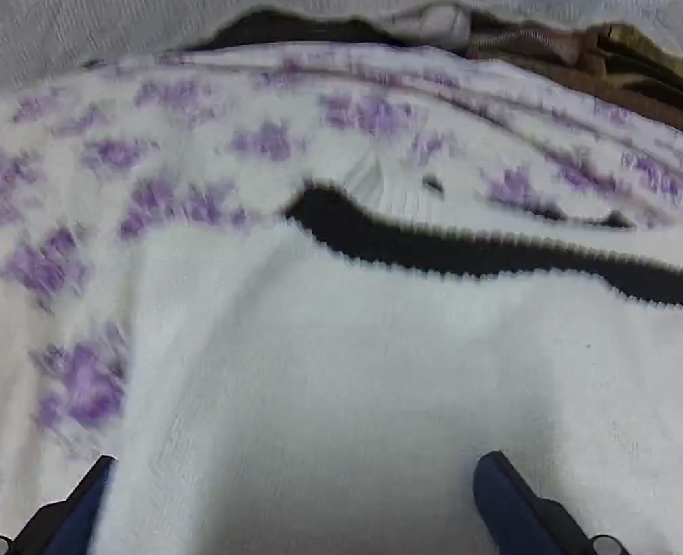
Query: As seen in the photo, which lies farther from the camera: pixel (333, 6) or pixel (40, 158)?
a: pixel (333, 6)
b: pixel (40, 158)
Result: a
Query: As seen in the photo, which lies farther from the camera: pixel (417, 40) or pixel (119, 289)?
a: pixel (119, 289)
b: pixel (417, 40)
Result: b
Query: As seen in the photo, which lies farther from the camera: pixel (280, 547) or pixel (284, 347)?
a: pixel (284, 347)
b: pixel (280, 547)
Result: a
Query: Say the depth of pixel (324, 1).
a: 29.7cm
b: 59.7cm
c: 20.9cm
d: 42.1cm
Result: d
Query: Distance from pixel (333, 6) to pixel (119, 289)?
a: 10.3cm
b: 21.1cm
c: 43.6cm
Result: c
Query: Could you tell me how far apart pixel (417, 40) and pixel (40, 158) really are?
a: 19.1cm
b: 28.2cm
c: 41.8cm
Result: c
